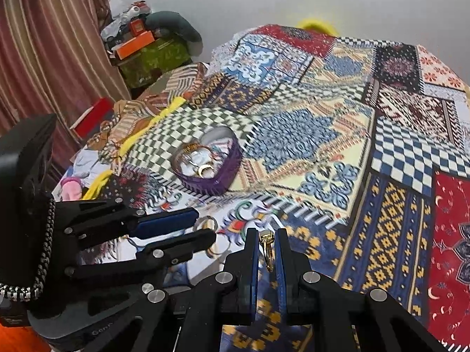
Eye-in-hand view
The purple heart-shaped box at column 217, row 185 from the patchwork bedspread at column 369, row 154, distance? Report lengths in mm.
182 millimeters.
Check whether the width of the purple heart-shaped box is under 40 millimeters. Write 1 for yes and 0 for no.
0
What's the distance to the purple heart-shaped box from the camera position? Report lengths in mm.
261 millimeters.
